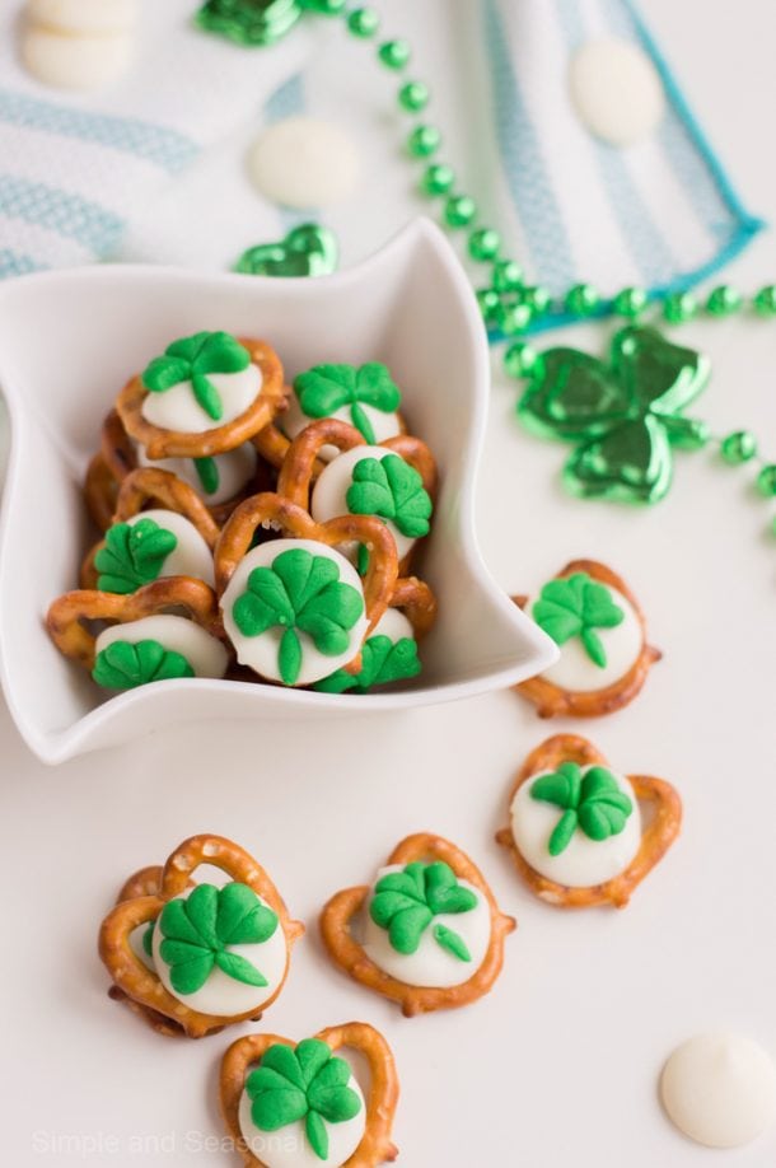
> Compare the green plastic shamrock at x=617, y=414 with the white chocolate disc at x=274, y=636: which one is closer to the camera?
The white chocolate disc
> Which has the larger depth value, pixel x=648, y=312 or pixel x=332, y=962?
Pixel x=648, y=312
> I want to know how far pixel x=612, y=678 is from the camera. (in m)
About 0.452 m
